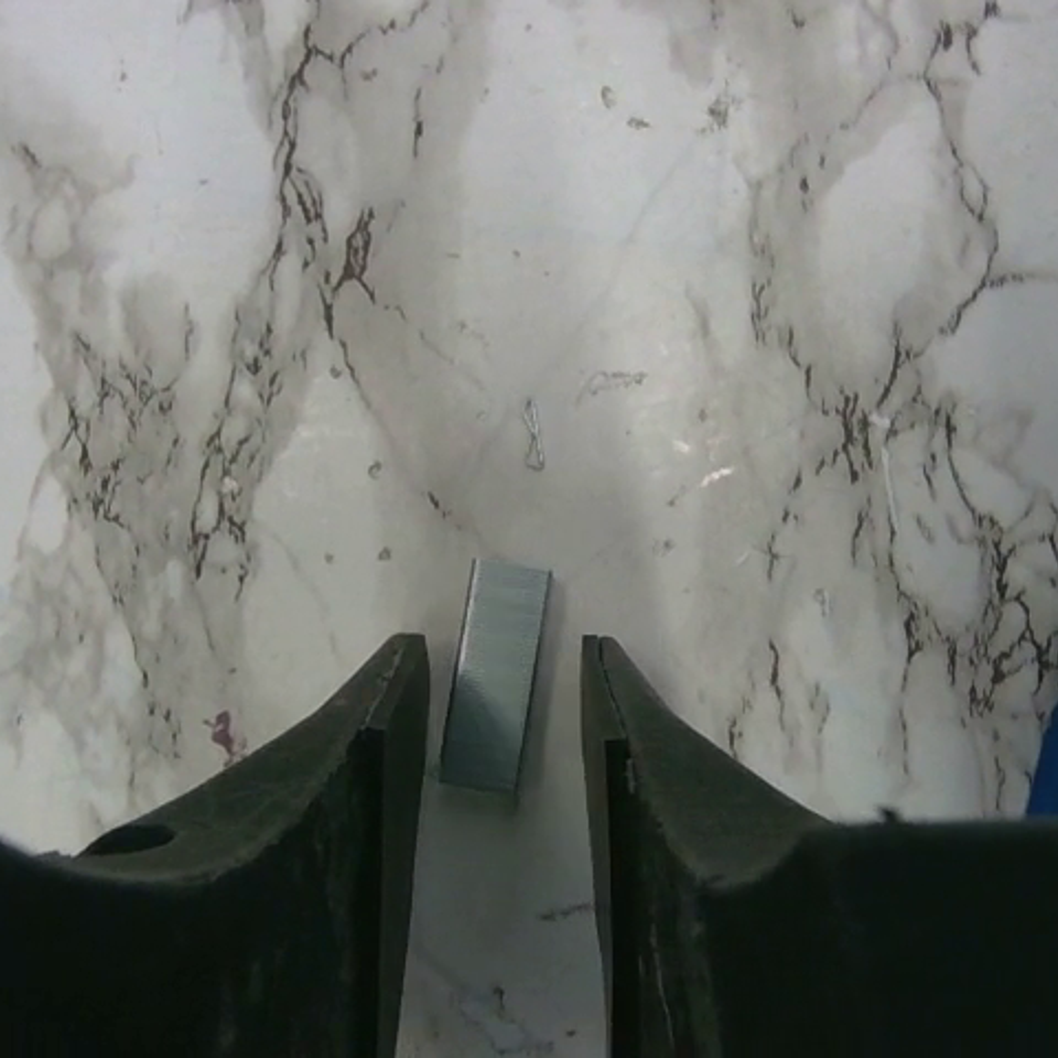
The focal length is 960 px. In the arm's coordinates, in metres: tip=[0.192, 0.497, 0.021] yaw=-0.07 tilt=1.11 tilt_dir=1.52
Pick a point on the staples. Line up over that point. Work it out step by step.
Staples: at (499, 710)
Spot straight below the gripper: (510, 657)
Gap right in the picture ~ -0.002 m
Gap up in the picture ~ -0.008 m
Picture right, in the arm's axes = (cos(yaw), sin(yaw)) = (cos(-0.07), sin(-0.07)) = (0.998, -0.070)
Picture up, in the arm's axes = (-sin(yaw), cos(yaw)) = (0.070, 0.998)
Move = gap right * picture right + gap up * picture up = -0.002 * (0.998, -0.070) + (-0.008) * (0.070, 0.998) = (-0.003, -0.008) m
Target = tip + move = (0.192, 0.497) + (-0.003, -0.008) = (0.189, 0.489) m
Distance to move = sqrt((-0.003)**2 + (-0.008)**2) = 0.009 m
Lined up before the move (within 0.02 m)? 0.009 < 0.02, so yes
